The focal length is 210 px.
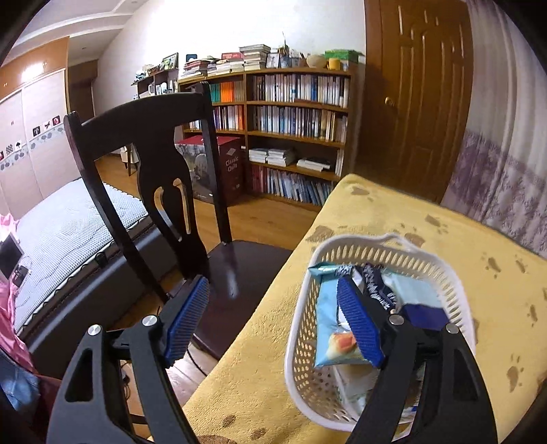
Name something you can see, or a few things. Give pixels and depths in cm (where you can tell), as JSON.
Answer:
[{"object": "yellow paw-print cloth", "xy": [444, 246], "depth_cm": 27.5}, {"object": "dark wooden chair", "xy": [161, 178], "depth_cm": 45.8}, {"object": "wooden door", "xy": [417, 96], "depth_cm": 101.7}, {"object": "bookshelf", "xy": [294, 130], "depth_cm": 148.6}, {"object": "white perforated basket", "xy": [301, 345]}, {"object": "bed", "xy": [68, 222]}]

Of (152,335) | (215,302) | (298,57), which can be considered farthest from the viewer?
(298,57)

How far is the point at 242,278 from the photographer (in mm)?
610

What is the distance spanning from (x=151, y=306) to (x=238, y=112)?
5.209 ft

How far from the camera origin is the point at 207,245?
1380 mm

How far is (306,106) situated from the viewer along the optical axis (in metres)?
1.29

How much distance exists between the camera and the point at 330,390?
133mm

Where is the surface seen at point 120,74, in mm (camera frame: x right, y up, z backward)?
(-2568, 2532, -2175)

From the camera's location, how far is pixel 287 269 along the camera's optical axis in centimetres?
24.8

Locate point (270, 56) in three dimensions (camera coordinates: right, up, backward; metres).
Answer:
(-0.004, 1.242, -1.196)

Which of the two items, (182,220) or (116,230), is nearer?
(116,230)

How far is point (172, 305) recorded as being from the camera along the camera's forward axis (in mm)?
79

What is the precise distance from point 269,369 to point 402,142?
1.66 metres

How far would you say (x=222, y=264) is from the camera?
65.4 centimetres

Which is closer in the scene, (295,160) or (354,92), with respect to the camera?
(354,92)

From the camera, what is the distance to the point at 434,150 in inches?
45.52

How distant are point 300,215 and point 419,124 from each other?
120.7 cm

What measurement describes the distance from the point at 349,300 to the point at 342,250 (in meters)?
0.10
